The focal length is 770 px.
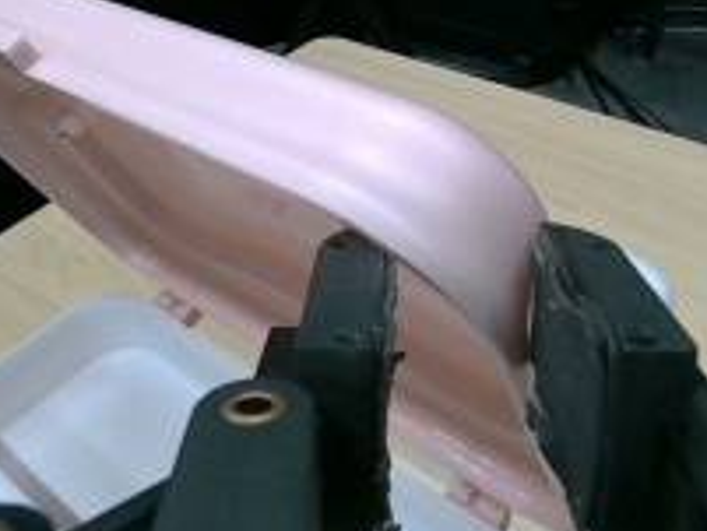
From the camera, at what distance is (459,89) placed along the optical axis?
0.65 m

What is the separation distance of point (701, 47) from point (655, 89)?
0.23 m

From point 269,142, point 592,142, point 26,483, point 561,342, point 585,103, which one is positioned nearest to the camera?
point 561,342

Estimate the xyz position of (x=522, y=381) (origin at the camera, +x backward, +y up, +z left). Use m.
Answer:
(-0.110, -0.017, -0.024)

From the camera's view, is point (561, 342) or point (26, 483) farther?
point (26, 483)

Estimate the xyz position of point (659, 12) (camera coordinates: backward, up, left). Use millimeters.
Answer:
(-1515, 520, -629)

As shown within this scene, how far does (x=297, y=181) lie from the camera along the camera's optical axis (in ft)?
0.34

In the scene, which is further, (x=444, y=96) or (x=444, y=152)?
(x=444, y=96)

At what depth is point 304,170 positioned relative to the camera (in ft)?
0.34

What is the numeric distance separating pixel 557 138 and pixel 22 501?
444 millimetres

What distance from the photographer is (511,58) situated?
5.847 feet

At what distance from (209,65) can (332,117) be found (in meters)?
0.03

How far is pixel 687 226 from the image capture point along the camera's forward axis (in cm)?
48.8

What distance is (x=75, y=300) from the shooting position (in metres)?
0.52

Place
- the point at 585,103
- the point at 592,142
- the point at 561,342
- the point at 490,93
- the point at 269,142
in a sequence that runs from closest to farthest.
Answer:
the point at 561,342 → the point at 269,142 → the point at 592,142 → the point at 490,93 → the point at 585,103

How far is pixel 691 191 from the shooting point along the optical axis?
51.3 cm

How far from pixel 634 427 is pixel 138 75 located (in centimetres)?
10.0

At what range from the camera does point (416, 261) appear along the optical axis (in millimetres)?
96

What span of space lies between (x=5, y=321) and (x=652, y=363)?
508 mm

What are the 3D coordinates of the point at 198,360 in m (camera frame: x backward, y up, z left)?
(-0.304, -0.037, 0.060)

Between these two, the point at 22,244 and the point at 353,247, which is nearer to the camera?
the point at 353,247

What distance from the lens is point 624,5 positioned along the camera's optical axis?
1.90 m

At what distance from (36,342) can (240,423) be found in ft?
0.87
